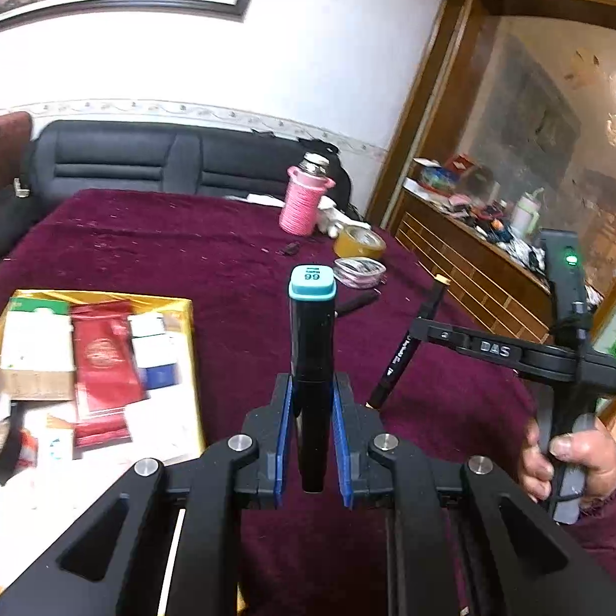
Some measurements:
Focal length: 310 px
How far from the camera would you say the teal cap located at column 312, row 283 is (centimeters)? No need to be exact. About 9 centimeters
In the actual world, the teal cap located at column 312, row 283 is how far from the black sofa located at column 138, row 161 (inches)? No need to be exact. About 61 inches
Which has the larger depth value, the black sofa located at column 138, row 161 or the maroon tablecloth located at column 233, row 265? The black sofa
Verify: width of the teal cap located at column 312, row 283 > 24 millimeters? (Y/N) N
